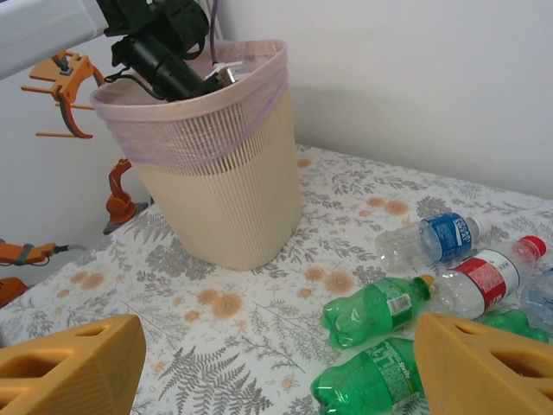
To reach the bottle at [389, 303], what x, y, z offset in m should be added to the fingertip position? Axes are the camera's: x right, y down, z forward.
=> (0.132, 0.080, 0.308)
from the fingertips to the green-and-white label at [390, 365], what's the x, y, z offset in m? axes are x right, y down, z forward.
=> (0.114, 0.126, 0.248)
